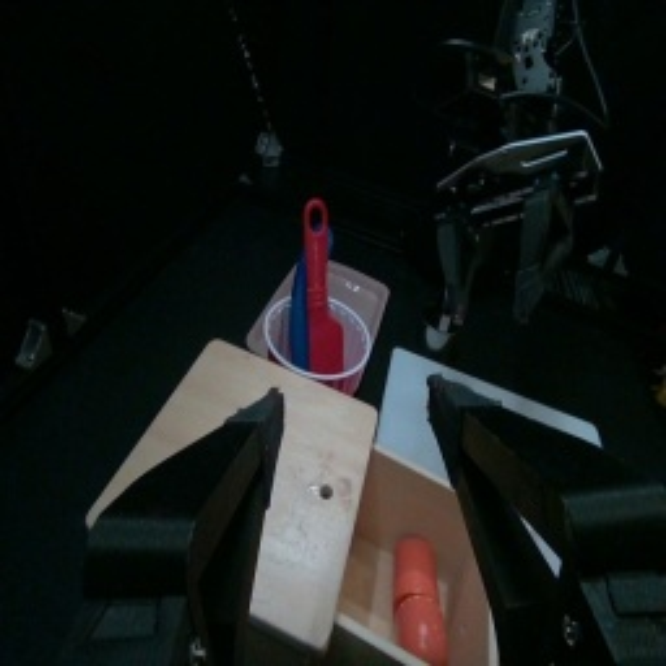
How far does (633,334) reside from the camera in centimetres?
66.0

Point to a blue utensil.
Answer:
(318, 282)

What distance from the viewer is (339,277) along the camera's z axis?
2.055 feet

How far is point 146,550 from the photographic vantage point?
71 millimetres

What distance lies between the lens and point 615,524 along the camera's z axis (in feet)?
0.23

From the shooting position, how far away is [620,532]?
0.07 metres

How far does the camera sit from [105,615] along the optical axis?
6.9 centimetres

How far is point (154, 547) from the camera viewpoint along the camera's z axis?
7.1cm
